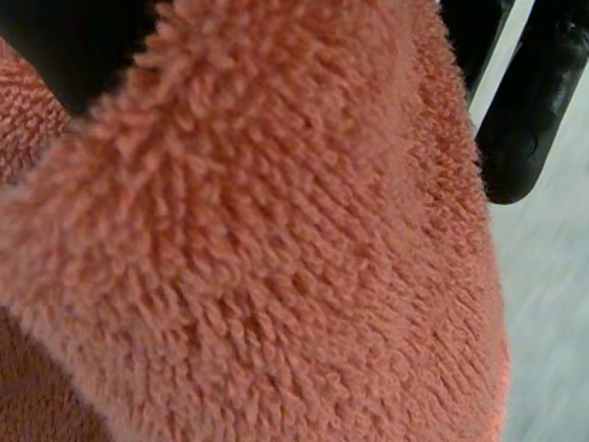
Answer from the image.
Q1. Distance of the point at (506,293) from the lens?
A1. The point at (506,293) sits about 46.2 centimeters away.

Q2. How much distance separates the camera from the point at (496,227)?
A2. About 47.7 centimeters from the camera.

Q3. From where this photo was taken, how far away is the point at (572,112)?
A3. It's about 48.8 centimeters away.

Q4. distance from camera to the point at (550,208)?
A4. That's 47.2 centimeters.

